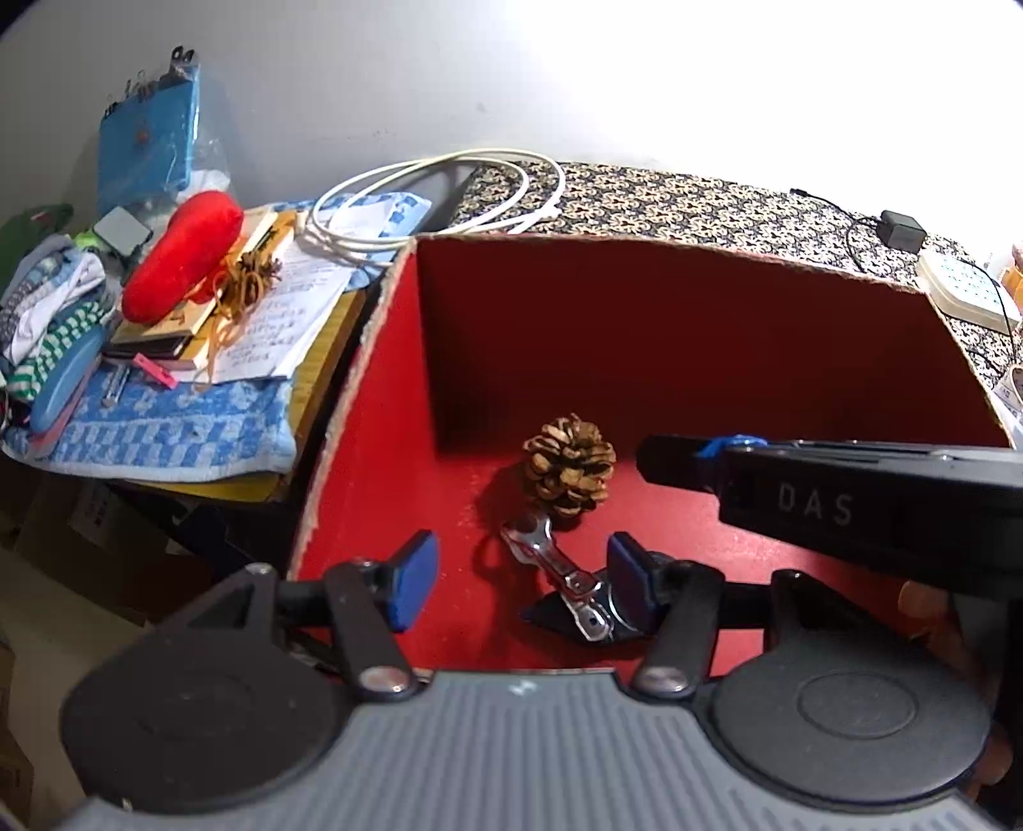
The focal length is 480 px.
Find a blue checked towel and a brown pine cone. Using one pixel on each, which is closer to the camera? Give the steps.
Blue checked towel: pixel (173, 429), depth ~ 33.0 cm
Brown pine cone: pixel (570, 465), depth ~ 25.0 cm
Compare the depths: 25.0 < 33.0
Answer: brown pine cone
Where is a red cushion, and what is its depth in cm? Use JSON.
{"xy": [183, 253], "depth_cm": 35.2}
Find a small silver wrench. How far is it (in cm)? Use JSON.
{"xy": [554, 563], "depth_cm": 22.2}
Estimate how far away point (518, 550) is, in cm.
24.5
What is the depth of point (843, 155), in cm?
46.9
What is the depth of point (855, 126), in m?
0.429
